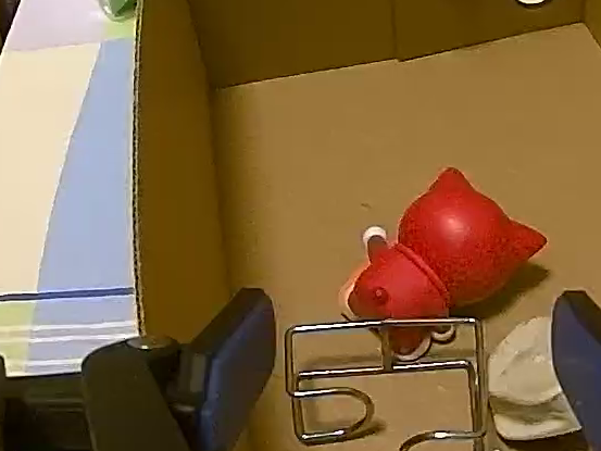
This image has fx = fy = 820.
Which half, bottom or top, does the red toy occupy after the frame is given a three-quarter turn anticlockwise?
=> Bottom
Which side of the image centre is crowded by the red toy, right or left?
=> Right
